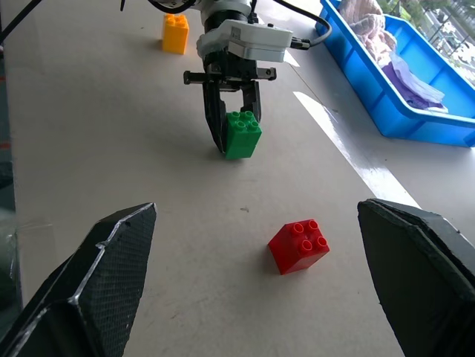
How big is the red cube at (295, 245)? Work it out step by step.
Real size ≈ 4.5 cm
Endpoints: (273, 256), (322, 234)
Size in the image = √((322 − 273)² + (256 − 234)²) = 54 px
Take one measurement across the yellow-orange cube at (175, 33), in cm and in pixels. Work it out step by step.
Real size ≈ 3.1 cm
Endpoints: (163, 32), (188, 35)
Size in the image = √((188 − 163)² + (35 − 32)²) = 25 px
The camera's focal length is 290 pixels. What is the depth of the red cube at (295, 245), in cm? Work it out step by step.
Distance = focal length × real size ÷ size in the image = 290 × 4.5 ÷ 54 = 24.2 cm
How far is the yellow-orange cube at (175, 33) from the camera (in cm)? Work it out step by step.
Distance = focal length × real size ÷ size in the image = 290 × 3.1 ÷ 25 = 36.0 cm
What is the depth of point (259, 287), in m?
0.233
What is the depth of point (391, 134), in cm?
41.9
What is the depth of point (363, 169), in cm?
37.1
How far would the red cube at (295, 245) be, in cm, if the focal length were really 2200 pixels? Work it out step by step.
Distance = focal length × real size ÷ size in the image = 2200 × 4.5 ÷ 54 = 183.3 cm
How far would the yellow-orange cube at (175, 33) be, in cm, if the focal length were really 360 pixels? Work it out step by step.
Distance = focal length × real size ÷ size in the image = 360 × 3.1 ÷ 25 = 44.6 cm
